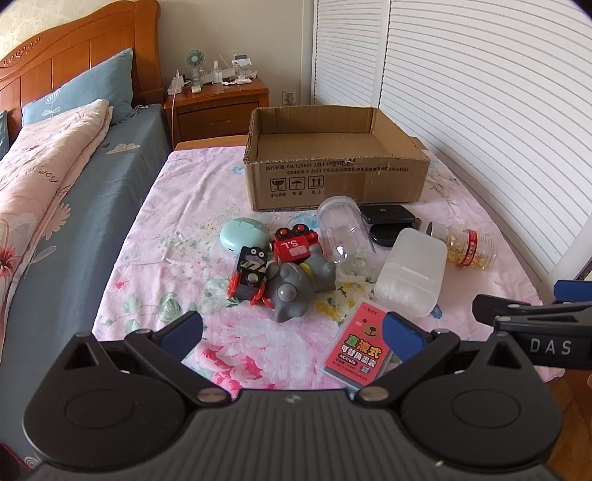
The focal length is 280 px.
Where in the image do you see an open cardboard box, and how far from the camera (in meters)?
(333, 178), 0.348 meters

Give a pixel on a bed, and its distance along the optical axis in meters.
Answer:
[92, 174], 0.660 meters

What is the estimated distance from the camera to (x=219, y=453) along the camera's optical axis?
0.040m

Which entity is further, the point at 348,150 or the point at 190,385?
the point at 348,150

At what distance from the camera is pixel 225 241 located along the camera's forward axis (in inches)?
12.59

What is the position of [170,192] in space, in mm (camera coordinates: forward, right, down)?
(419, -204, -92)

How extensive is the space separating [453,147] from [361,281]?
20.40 inches

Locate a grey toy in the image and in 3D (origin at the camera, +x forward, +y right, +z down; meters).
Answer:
(296, 289), at (0.248, 0.003, 0.037)

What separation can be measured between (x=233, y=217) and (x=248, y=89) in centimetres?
98.8

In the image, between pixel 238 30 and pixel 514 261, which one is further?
pixel 238 30

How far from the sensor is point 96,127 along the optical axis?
2.558ft

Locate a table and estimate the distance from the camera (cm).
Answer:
(192, 207), 39.0 cm

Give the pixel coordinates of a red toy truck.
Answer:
(296, 245)

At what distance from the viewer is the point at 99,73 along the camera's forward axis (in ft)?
2.711

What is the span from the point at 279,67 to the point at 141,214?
1.423m

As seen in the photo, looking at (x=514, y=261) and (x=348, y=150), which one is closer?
(x=514, y=261)

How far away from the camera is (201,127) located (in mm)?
1142

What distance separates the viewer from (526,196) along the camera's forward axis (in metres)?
0.398

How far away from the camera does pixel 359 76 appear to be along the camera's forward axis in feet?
3.072

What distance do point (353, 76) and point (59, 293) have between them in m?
1.234

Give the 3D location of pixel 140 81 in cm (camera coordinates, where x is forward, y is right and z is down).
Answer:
(102.0, -75.4, -82.1)

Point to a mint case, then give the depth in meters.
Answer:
(244, 233), 0.320 meters

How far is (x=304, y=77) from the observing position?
143.5 cm
